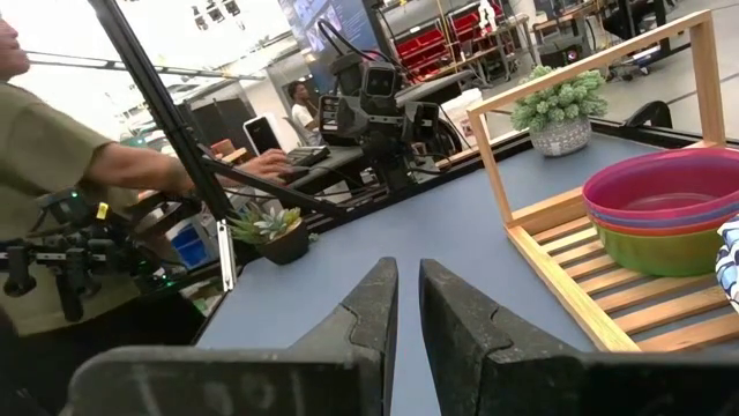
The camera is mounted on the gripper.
Input: If you want to line up with the green bowl located at column 676, row 255, is it a left or a right move? Return JSON.
Output: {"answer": "right"}
Input: How far does the arm still need to advance before the fingertips are even with the green bowl located at column 676, row 255 in centimeters? A rough figure will do. Return JSON.
Output: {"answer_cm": 15}
